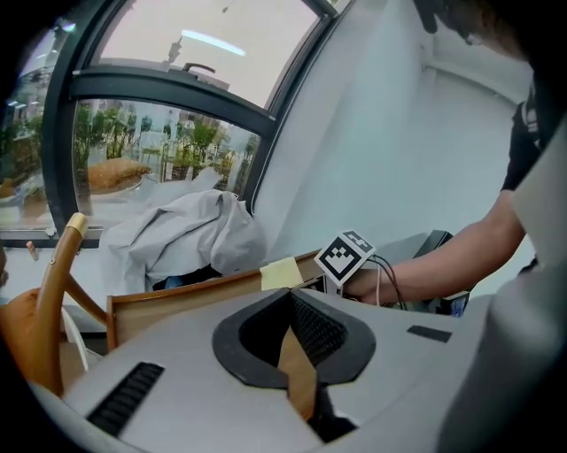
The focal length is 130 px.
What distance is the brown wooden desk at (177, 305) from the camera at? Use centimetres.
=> 17.2 centimetres
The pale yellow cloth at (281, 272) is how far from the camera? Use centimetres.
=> 30.2 centimetres
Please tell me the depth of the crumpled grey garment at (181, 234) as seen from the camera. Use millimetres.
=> 391 millimetres
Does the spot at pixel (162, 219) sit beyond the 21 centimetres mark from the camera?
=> yes
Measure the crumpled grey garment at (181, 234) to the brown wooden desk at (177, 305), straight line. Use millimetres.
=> 298 millimetres
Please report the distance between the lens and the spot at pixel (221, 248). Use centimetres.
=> 40.5 centimetres
